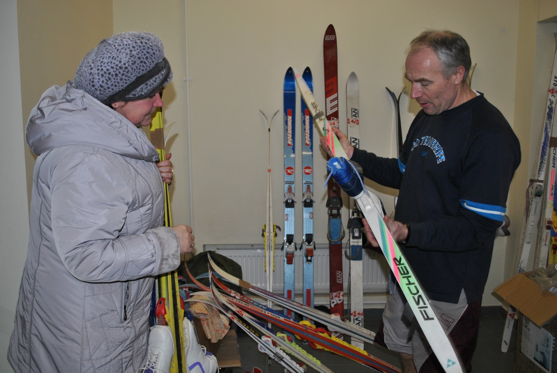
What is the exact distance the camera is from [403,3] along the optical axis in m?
2.90

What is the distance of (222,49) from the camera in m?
2.90

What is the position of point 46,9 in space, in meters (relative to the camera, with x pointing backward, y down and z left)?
(-1.91, -0.91, 1.19)

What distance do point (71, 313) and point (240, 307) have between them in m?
1.36

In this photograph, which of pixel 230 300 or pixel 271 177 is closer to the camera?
pixel 230 300

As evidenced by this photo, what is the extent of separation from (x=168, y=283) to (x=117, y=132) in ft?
2.84

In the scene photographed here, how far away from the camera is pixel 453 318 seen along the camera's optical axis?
147cm

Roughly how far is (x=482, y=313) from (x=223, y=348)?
2238 mm

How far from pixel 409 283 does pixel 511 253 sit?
7.01ft

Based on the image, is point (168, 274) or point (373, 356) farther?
point (373, 356)

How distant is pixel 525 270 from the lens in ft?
9.09

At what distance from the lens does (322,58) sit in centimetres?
294

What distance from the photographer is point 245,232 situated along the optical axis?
3066 mm

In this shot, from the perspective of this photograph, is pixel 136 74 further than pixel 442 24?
No

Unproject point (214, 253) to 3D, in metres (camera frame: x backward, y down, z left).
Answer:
(-2.88, 0.52, 0.49)

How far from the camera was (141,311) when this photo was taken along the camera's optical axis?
119cm

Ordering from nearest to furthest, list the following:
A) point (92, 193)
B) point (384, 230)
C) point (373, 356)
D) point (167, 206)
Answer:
point (92, 193) → point (384, 230) → point (167, 206) → point (373, 356)

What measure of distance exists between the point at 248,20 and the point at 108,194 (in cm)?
231

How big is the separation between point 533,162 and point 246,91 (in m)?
2.25

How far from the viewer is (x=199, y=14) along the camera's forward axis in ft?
9.34

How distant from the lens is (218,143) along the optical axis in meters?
2.99

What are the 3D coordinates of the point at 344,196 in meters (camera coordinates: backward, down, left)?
(-3.01, 0.08, -0.54)

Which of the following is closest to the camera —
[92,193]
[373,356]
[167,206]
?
[92,193]
